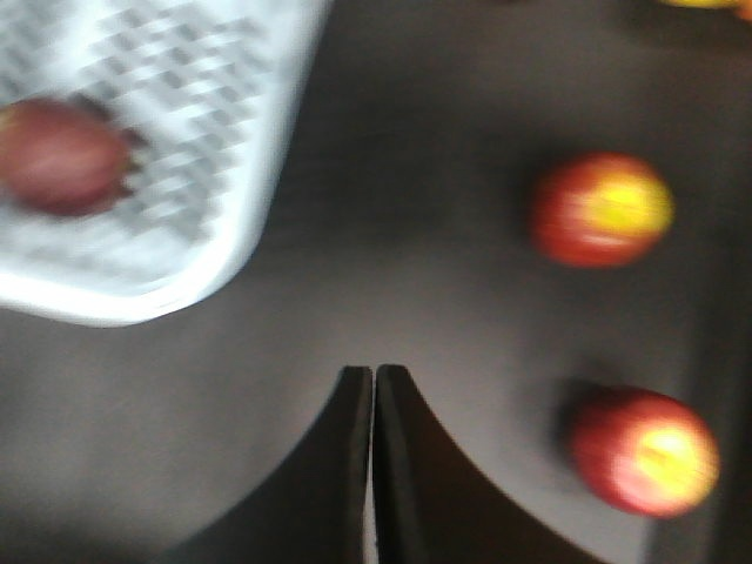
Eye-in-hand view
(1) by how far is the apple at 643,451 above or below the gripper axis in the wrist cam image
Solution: 0.16 meters down
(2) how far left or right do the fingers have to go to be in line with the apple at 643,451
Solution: 0.16 meters right
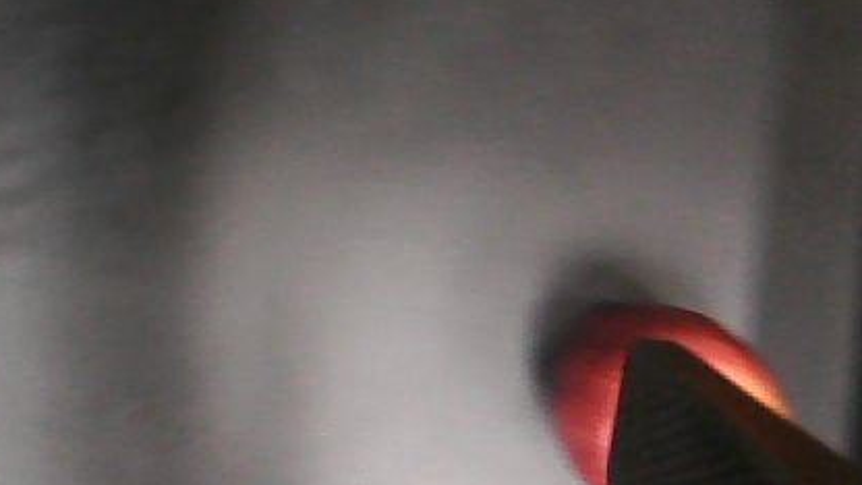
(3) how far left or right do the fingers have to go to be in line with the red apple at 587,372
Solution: 0.11 meters right
